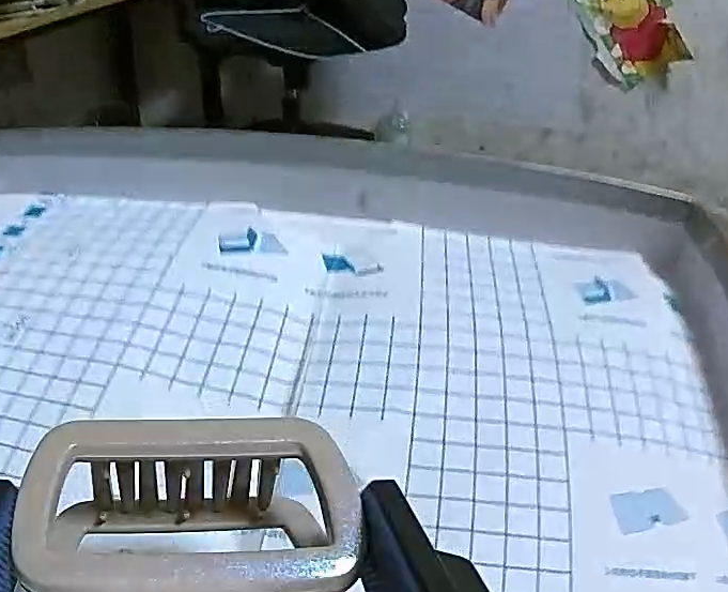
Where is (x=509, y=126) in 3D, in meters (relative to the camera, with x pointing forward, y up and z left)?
(1.930, 0.504, -0.460)

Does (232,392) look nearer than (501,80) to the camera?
Yes

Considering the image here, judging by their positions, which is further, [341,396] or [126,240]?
[126,240]

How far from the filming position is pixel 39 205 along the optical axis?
0.280 metres

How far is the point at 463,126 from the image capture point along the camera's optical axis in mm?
1953

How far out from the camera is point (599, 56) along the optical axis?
5.804 feet

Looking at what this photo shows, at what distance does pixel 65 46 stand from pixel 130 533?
1.883 m

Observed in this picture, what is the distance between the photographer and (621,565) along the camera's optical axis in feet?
0.544

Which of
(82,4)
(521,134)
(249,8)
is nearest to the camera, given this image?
(82,4)

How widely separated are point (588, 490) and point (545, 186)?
0.138 meters

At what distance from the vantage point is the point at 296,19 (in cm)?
135.1

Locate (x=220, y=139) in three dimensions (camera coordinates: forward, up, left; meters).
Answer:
(0.278, 0.069, 0.061)

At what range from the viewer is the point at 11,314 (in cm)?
22.1

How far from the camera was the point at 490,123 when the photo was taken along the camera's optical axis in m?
1.937

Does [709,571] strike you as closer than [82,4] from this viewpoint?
Yes

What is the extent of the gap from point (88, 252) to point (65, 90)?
172.7cm

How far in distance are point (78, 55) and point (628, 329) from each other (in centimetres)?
189.0

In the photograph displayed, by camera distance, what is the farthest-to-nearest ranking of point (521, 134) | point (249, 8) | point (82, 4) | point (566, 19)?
point (521, 134)
point (566, 19)
point (249, 8)
point (82, 4)

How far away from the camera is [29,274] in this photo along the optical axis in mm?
239

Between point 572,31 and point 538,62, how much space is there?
0.477 ft

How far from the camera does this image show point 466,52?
1.837 meters

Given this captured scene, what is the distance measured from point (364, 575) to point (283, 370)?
0.356ft

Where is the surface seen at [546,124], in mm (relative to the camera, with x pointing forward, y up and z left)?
(1905, 508, -575)
